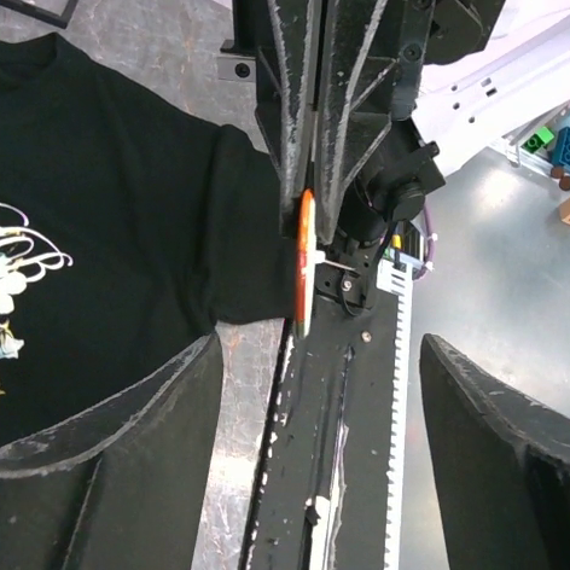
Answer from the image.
Query: How much farther forward along the tool axis is the shirt @ (44, 238) than the fingertips?
Result: 213 millimeters
Query: Is the gripper more to the left than the shirt @ (44, 238) is?
Result: no
